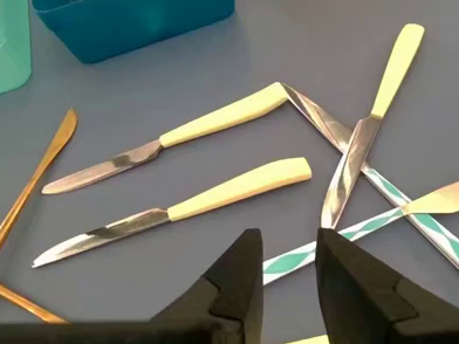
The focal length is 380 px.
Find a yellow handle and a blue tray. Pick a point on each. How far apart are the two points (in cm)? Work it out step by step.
Yellow handle: pixel (289, 171), depth: about 27.9 cm
Blue tray: pixel (109, 15), depth: about 33.9 cm
Difference across the image: about 21.0 cm
Depth difference = 33.9 - 27.9 = 6.0 cm
Straight-line distance = sqrt(difference across the image^2 + depth difference^2) = sqrt(21.0^2 + 6.0^2) = 21.8 cm
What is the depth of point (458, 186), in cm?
26.1
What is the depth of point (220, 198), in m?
0.279
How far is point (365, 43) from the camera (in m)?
0.346
